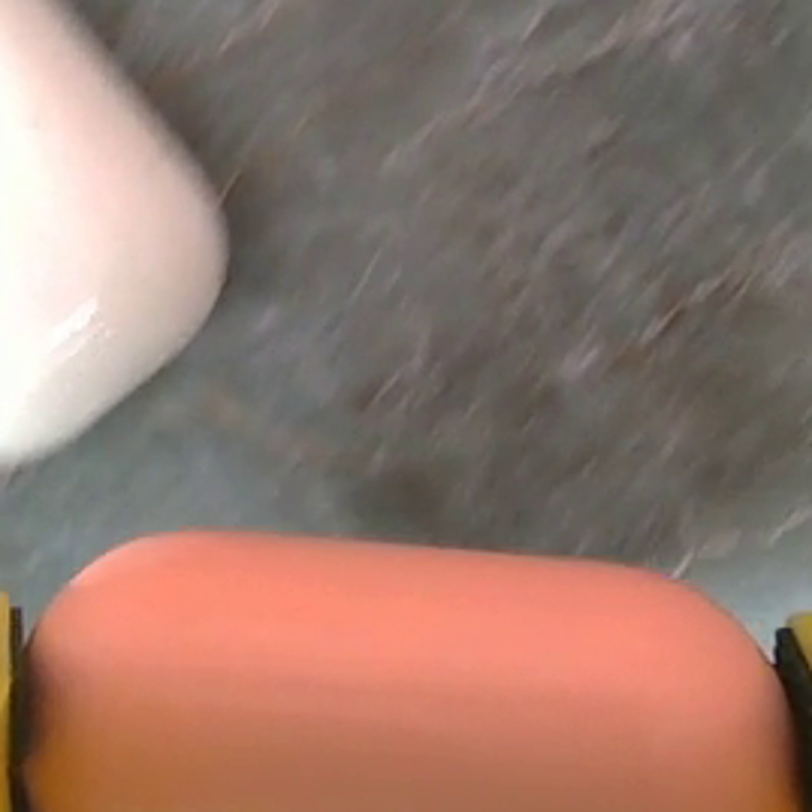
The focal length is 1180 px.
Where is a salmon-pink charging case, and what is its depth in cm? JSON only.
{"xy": [315, 753], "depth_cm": 7.4}
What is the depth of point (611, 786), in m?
0.072
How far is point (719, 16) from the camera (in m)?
0.126
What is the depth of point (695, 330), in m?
0.130
